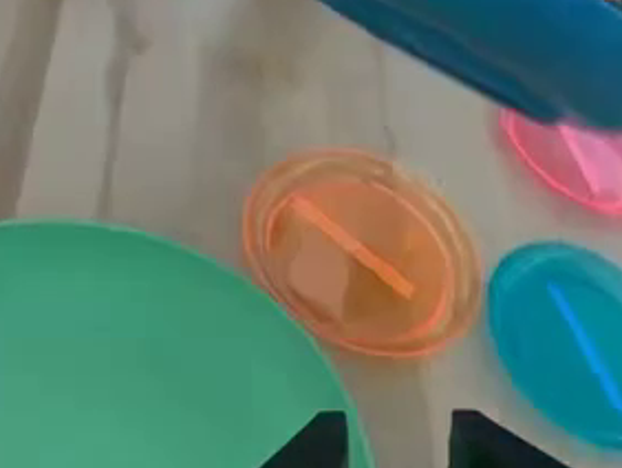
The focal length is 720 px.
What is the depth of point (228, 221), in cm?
43.0
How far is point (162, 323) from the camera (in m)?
0.349
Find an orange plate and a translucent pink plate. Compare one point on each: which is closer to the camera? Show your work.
Orange plate: at (358, 248), depth ≈ 45.3 cm
Translucent pink plate: at (598, 166), depth ≈ 59.5 cm
Comparison: 45.3 < 59.5
Answer: orange plate
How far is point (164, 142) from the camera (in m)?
0.449
